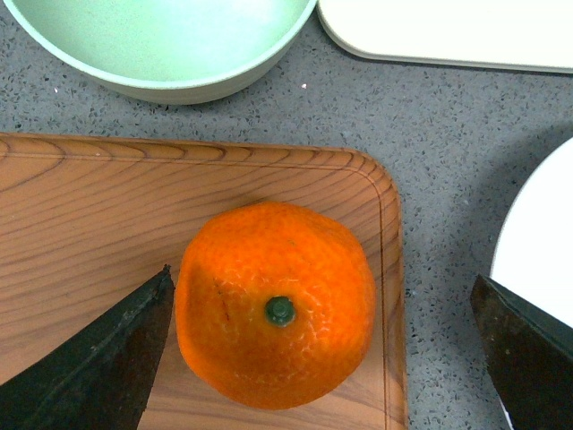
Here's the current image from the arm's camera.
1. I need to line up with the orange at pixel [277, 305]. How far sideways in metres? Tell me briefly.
My estimate is 0.013 m to the left.
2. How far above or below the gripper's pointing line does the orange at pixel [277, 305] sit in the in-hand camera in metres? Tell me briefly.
I'd say 0.005 m down.
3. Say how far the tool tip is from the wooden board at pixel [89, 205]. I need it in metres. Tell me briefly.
About 0.127 m from the wooden board at pixel [89, 205].
